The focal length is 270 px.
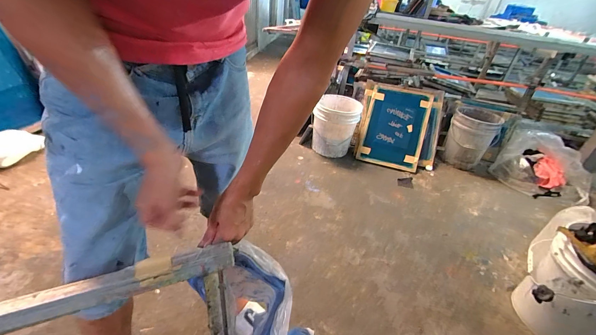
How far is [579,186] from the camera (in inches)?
51.99

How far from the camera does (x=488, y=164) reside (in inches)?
61.83

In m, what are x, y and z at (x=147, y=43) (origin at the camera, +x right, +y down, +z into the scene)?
(-0.208, -0.171, 0.368)

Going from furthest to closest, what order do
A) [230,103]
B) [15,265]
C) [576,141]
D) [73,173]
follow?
[576,141]
[15,265]
[230,103]
[73,173]

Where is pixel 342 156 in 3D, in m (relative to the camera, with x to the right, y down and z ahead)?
(0.283, -0.072, 1.717)

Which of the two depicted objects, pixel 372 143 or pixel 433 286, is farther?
pixel 372 143

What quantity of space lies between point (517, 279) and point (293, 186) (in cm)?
102.2

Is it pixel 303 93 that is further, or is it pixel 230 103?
pixel 230 103

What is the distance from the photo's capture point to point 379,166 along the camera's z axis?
5.345 ft

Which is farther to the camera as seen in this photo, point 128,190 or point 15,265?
point 15,265

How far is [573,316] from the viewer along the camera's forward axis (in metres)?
0.811

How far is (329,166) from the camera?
1.645m

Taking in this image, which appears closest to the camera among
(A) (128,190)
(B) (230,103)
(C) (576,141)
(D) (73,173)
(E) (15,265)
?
(D) (73,173)

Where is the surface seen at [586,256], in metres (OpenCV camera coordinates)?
(0.789, 0.243, 0.731)

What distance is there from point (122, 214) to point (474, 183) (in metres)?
1.641

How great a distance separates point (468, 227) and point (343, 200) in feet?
2.023

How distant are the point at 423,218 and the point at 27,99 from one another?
7.097 feet

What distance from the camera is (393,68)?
5.858 feet

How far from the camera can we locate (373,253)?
3.738 ft

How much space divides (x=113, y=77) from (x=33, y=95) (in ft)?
5.493

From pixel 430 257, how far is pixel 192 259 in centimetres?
105.3

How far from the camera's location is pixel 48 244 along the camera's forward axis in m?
1.019

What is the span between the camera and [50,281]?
0.888 metres
